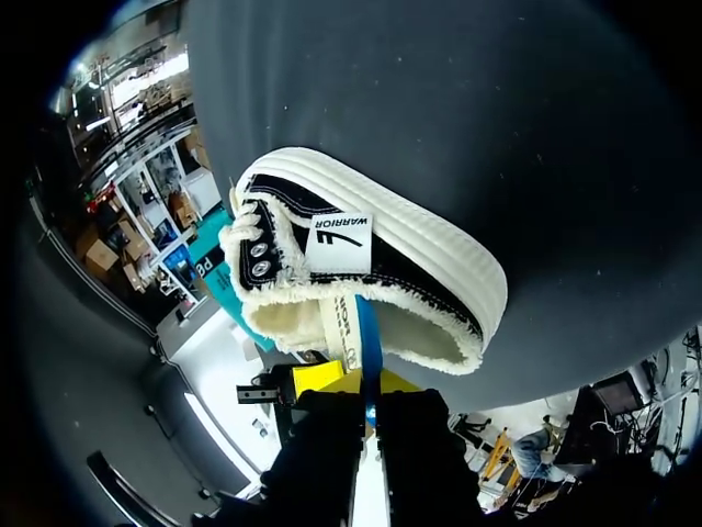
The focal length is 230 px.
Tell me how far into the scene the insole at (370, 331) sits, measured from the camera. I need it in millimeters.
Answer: Somewhere near 103 millimeters.
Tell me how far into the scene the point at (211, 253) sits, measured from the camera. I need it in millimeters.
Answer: Somewhere near 446 millimeters.
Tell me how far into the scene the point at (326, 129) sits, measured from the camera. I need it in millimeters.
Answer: Somewhere near 133 millimeters.
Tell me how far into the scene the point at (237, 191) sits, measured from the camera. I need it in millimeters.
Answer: Somewhere near 181 millimeters.
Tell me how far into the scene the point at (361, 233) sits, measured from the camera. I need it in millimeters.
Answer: Somewhere near 110 millimeters.
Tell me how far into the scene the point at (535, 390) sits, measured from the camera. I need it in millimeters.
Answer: Somewhere near 144 millimeters.
